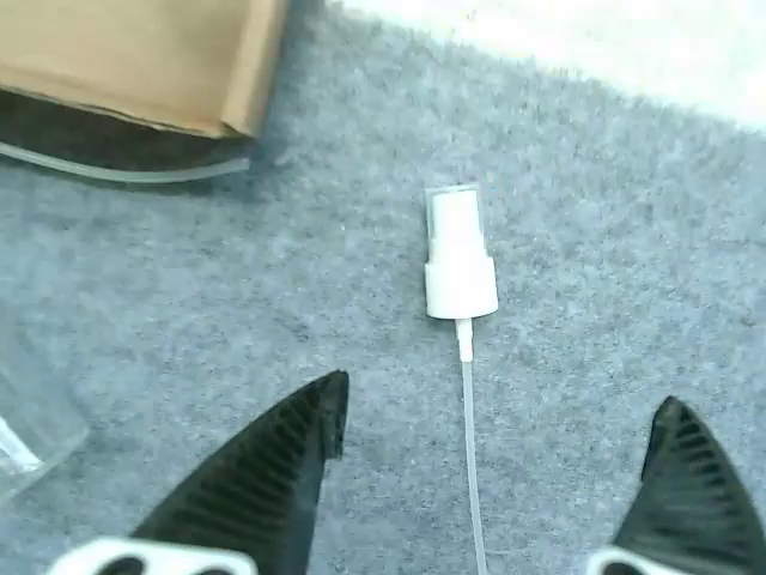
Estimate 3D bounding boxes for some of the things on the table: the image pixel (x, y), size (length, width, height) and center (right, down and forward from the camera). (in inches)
1. white spray pump nozzle: [460, 274], [1.6, 0.8, 0.8], [1.0, -0.5, 6.9] in

